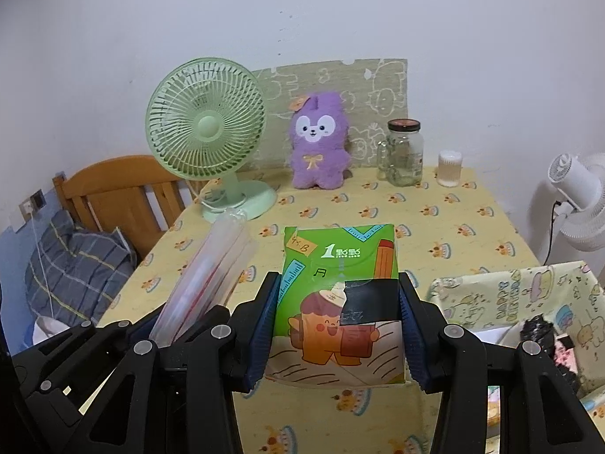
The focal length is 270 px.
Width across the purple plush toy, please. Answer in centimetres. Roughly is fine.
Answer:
about 12 centimeters
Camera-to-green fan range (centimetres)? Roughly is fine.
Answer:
about 37 centimeters
